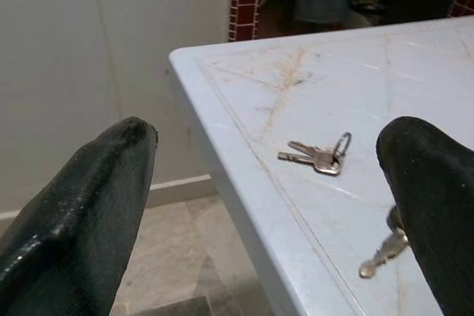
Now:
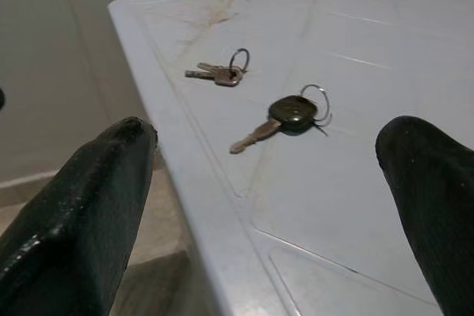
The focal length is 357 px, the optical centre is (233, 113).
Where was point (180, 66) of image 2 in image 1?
[269, 144]
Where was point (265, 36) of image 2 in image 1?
[350, 106]
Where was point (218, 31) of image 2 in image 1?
[297, 96]
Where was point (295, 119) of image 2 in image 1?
hidden
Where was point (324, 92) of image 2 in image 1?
hidden
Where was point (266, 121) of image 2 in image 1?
[387, 228]
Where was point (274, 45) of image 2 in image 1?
[364, 119]
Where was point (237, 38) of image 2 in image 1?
[320, 107]
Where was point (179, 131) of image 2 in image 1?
[294, 241]
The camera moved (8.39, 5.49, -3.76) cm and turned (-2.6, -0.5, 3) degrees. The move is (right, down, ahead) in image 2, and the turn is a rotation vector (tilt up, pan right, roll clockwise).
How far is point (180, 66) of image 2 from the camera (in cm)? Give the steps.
Match in image 1: (269, 144)
Lens distortion: small
With the camera's turn undone = (269, 144) rotated by (2.6, 0.5, -3) degrees = (273, 126)
Parallax in x = 273 - 180 = 93 px
Pixels from centre = 273 - 233 = 40 px
Depth = (focal length * move right - pixels from centre * move ahead) / parallax = (357 * 8.39 - 40 * (-3.76)) / 93 = (2995.23 - (-150.4)) / 93 = 3145.63 / 93 = 33.8 cm
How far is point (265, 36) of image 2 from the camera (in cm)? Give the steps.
Match in image 1: (350, 106)
Lens distortion: small
With the camera's turn undone = (350, 106) rotated by (2.6, 0.5, -3) degrees = (353, 83)
Parallax in x = 353 - 265 = 88 px
Pixels from centre = 353 - 233 = 120 px
Depth = (focal length * move right - pixels from centre * move ahead) / parallax = (357 * 8.39 - 120 * (-3.76)) / 88 = (2995.23 - (-451.2)) / 88 = 3446.43 / 88 = 39.2 cm
